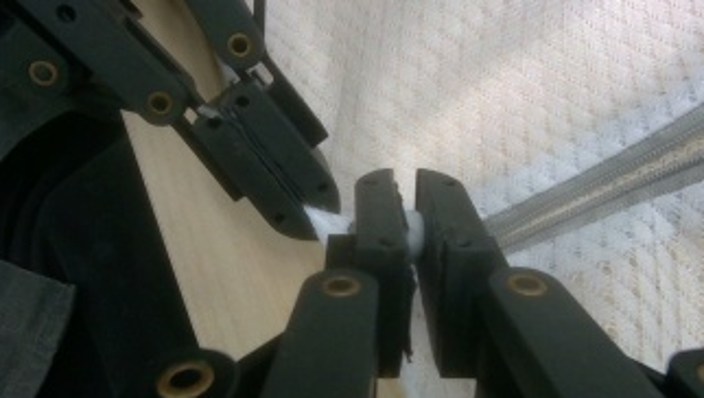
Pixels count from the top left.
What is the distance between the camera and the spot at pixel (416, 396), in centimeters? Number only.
11.6

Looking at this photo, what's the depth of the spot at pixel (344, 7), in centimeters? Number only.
15.2

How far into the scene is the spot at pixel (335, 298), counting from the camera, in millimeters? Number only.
66

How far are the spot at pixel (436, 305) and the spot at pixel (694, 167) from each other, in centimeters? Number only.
9.2

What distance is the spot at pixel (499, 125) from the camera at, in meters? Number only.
0.136

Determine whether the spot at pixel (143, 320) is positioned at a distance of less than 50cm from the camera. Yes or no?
yes

